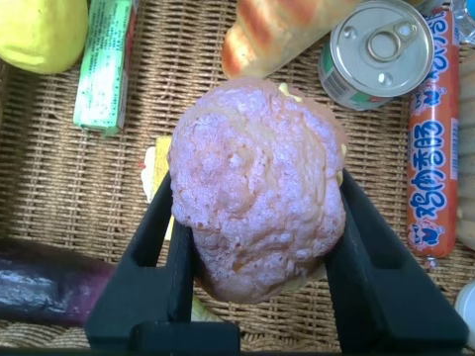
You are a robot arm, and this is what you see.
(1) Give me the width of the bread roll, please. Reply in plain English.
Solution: For the bread roll, the width is 0.043 m.
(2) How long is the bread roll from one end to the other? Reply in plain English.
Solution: In real life, the bread roll is about 0.063 m long.
